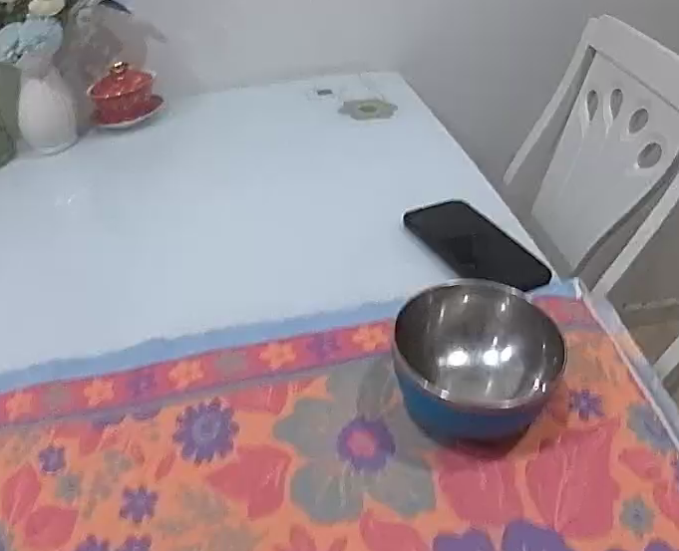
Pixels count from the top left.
Q: Less than 50 cm between the lens and the spot at pixel [358, 488]? (Y/N)
A: Y
Q: Which sits closer to the camera, the spot at pixel [218, 139] or the white table near [152, 238], in this frame?
A: The white table near [152, 238]
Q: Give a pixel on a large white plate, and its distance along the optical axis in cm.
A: No large white plate visible
Q: Between the floral cloth near [152, 517] and the spot at pixel [336, 173], which is nearer the lens?
A: The floral cloth near [152, 517]
Q: Say how far the spot at pixel [246, 226] is from the black phone near [476, 245]. No need to be exact.
A: 24 cm
Q: Find a red lidded cup. Give the pixel, then the depth in cm.
A: [124, 96], 86 cm
